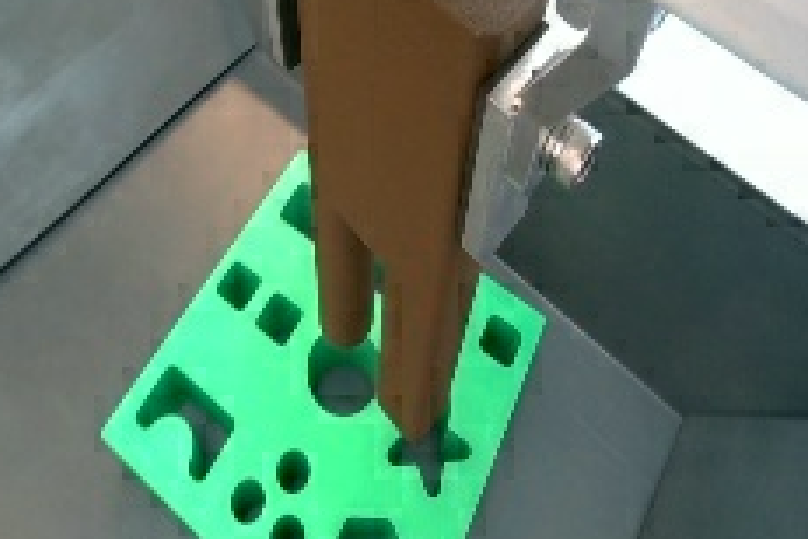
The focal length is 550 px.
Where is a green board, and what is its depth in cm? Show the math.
Position in the image: (239, 421)
Opposite edges: (180, 320), (471, 515)
Apparent span = sqrt((471 - 180)**2 + (515 - 320)**2) = 350 px
Actual span ~ 22.8 cm
Distance from the camera = focal length * actual span / apparent span = 550 * 22.8 / 350 = 35.8 cm
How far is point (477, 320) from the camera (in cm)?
40.9
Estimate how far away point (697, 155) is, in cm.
36.6
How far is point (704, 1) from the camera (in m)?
0.07
